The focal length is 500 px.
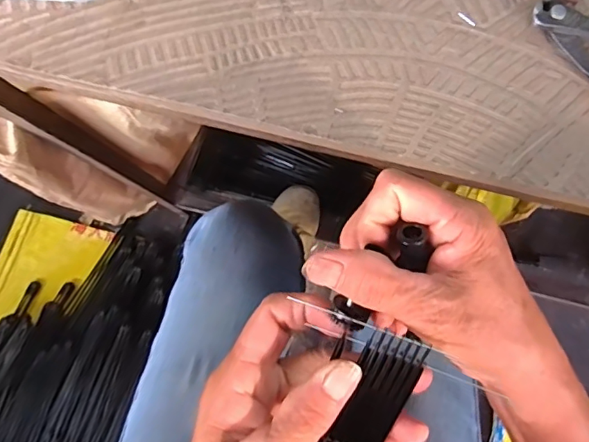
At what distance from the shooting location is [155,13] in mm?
343

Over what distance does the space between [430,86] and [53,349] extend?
0.908 metres

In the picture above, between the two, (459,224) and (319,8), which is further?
(319,8)

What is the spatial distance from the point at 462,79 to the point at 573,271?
893mm

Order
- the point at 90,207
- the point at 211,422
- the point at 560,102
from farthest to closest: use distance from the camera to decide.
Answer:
the point at 90,207
the point at 560,102
the point at 211,422

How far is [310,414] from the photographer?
227 mm

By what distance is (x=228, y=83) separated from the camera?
32.5cm

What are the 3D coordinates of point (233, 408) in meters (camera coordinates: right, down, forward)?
(-0.023, 0.080, 0.239)

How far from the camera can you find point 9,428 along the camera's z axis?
3.306ft

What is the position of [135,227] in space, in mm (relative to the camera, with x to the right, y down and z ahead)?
(-319, 3, 1140)

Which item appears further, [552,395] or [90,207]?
[90,207]

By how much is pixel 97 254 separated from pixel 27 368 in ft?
0.753

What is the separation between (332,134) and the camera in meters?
0.308

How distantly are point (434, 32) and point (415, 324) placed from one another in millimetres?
203

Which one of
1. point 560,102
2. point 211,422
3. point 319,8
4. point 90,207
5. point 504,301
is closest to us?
point 504,301

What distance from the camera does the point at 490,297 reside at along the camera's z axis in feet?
0.677

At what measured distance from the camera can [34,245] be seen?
1130 millimetres

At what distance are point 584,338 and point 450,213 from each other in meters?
0.982

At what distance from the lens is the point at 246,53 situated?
32.8cm

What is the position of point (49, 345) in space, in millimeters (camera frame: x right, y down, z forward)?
(-412, 206, 1009)

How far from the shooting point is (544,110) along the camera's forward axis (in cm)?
29.4

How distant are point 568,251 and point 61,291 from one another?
1.044 metres

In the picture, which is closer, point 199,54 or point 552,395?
point 552,395
